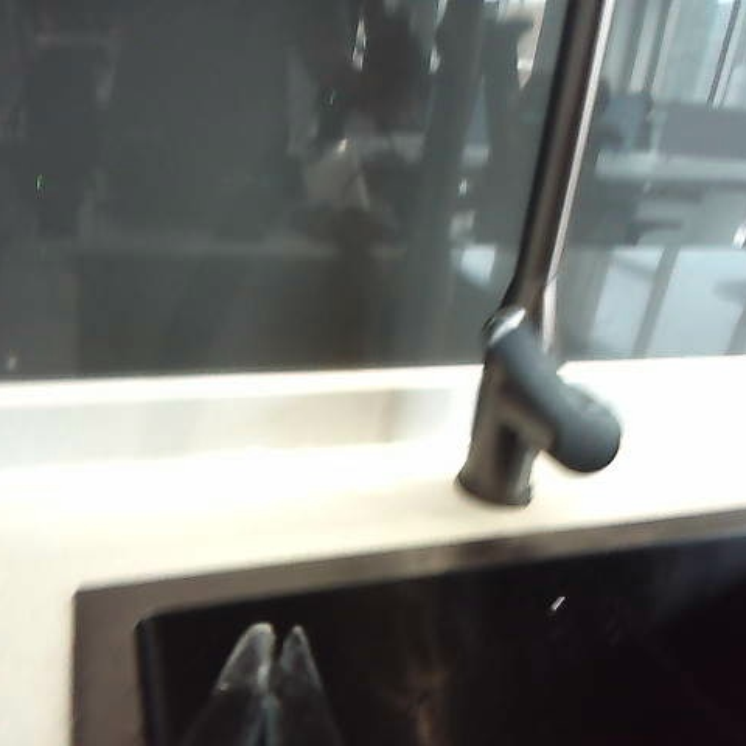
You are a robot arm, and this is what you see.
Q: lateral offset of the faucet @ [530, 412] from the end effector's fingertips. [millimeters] 101 millimeters to the right
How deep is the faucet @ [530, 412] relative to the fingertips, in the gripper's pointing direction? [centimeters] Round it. About 24 centimeters
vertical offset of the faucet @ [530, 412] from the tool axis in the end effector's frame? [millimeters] 112 millimeters down
